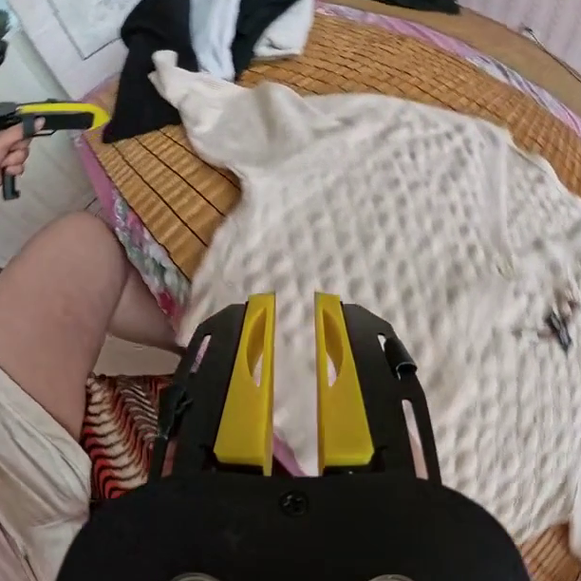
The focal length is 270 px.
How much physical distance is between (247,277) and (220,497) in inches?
8.94

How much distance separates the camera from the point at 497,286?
0.23 meters

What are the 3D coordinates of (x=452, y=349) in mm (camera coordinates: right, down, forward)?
(149, 54, 215)

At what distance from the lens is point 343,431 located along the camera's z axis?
2.45 inches

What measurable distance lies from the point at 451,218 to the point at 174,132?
438 millimetres

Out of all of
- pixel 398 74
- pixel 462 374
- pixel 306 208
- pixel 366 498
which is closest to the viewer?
pixel 366 498

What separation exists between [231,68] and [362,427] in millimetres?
528

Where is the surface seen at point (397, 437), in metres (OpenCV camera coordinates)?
(0.028, 0.038, 0.059)

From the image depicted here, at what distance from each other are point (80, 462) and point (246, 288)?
274 mm

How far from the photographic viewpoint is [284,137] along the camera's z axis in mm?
328

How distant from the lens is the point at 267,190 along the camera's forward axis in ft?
0.95

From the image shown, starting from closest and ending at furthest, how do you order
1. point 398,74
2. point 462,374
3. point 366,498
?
point 366,498, point 462,374, point 398,74

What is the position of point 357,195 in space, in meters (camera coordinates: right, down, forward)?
(0.076, -0.109, 0.288)

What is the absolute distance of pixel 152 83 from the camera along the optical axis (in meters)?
0.35

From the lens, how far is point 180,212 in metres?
0.31

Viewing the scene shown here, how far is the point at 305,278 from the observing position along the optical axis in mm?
256

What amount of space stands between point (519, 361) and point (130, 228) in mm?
503

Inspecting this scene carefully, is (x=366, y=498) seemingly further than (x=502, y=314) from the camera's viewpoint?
No

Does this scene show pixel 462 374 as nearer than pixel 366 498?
No

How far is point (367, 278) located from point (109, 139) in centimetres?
52.8

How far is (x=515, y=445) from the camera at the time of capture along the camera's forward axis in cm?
17.6

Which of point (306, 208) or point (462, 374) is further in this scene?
point (306, 208)

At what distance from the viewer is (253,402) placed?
0.229ft
